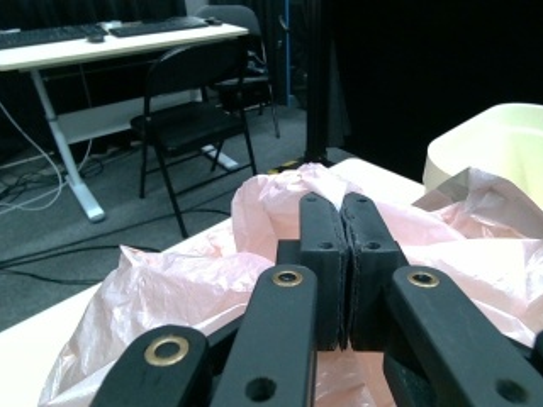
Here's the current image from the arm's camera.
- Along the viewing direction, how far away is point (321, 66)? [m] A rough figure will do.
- 1.73 meters
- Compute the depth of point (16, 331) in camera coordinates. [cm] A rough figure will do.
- 50 centimeters
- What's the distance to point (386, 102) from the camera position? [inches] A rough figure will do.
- 63 inches
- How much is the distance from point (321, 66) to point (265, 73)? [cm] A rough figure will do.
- 68 centimeters
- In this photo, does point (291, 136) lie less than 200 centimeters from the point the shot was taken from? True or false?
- false
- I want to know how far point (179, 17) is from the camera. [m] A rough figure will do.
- 2.07 meters
